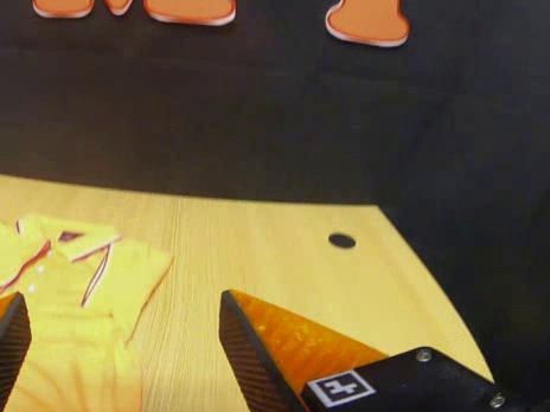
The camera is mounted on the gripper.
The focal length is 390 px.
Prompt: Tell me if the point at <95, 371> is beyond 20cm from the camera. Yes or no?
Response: Yes.

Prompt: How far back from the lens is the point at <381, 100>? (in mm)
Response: The range from the camera to the point at <381, 100> is 701mm.

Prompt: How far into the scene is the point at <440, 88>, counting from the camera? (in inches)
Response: The point at <440, 88> has a depth from the camera of 27.8in.

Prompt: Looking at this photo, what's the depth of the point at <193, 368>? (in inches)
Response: The distance between the lens and the point at <193, 368> is 15.0in.

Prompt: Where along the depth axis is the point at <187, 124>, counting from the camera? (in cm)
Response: The camera sees the point at <187, 124> at a depth of 66.8cm.

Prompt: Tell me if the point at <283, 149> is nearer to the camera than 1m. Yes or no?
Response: Yes.

